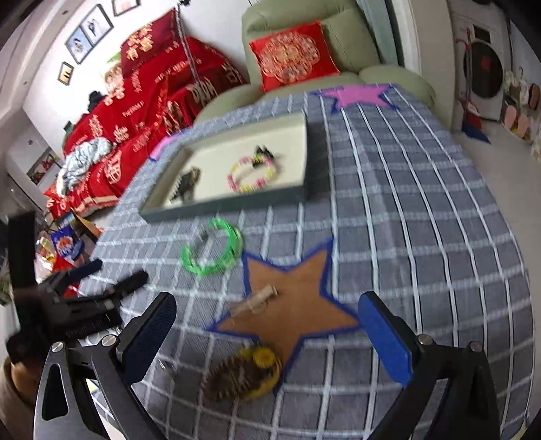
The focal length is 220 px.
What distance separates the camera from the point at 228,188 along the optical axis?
334 millimetres

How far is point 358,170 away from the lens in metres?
0.272

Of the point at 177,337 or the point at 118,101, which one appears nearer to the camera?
the point at 177,337

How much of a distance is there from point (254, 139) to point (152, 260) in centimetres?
29.2

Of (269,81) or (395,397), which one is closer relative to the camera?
(395,397)

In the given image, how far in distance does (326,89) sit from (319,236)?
456 mm

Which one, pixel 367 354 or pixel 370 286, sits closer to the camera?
pixel 367 354

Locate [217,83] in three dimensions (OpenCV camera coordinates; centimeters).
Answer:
(-34.5, -92.0, 120.9)

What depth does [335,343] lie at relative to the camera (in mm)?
157

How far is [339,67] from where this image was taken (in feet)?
2.906

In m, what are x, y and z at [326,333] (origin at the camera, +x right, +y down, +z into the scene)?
(0.049, 0.098, 0.166)

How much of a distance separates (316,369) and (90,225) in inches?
42.36

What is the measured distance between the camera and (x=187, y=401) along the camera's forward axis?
0.152 m

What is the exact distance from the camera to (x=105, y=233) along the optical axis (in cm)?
41.6

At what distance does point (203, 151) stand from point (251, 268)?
1.106 feet

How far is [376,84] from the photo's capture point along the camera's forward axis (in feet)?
1.459

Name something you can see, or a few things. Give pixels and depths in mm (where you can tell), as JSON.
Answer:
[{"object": "green bangle", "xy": [212, 249]}, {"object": "pale hair clip", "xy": [253, 301], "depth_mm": 206}, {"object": "pink-and-yellow bead bracelet", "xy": [253, 175]}, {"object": "grey-sided tray", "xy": [223, 205], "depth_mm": 285}]

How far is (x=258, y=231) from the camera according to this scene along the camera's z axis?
0.864ft
